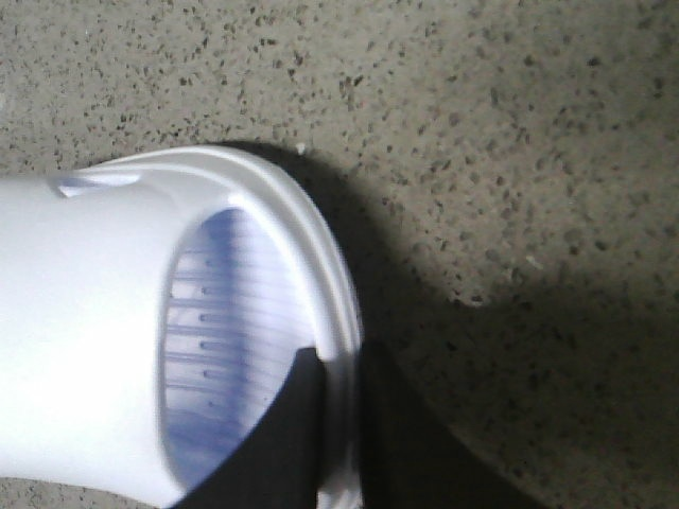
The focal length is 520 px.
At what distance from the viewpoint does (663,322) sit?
111 mm

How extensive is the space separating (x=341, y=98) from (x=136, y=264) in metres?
0.071

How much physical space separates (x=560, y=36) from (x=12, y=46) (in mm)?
224

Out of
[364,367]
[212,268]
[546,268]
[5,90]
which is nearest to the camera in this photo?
[364,367]

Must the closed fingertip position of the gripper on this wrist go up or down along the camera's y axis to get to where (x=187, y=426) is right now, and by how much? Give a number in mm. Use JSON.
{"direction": "down", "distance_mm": 19}

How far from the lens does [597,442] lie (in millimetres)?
117

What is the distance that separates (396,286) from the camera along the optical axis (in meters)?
0.140

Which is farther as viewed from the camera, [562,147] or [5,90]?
[5,90]

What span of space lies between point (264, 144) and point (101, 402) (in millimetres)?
85

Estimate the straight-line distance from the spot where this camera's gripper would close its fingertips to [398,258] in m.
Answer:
0.039

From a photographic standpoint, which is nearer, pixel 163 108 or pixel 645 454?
pixel 645 454

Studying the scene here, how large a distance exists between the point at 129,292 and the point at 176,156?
0.160ft

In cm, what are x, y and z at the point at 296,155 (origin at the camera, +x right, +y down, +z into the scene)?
(-1.4, -2.6, 15.5)

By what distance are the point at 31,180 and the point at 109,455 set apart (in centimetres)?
8.3

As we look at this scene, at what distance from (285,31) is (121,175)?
2.52 inches

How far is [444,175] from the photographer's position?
0.437 feet

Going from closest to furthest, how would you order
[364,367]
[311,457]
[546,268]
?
[311,457] → [364,367] → [546,268]

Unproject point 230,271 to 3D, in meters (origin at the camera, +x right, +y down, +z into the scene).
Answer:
(-0.032, 0.008, 0.145)

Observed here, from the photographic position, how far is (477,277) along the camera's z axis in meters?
0.130

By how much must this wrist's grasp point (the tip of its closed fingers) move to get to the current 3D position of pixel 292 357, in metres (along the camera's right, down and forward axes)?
(-0.014, -0.002, 0.019)

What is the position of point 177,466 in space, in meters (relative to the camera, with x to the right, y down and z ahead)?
(-0.039, 0.053, 0.124)

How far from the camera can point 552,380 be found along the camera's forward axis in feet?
0.400

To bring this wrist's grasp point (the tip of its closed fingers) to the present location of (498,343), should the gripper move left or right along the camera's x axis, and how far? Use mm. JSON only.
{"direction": "right", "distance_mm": 37}

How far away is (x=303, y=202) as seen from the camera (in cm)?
12.8

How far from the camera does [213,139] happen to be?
0.562 feet

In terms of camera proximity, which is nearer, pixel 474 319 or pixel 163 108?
pixel 474 319

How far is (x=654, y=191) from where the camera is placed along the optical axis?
111 mm
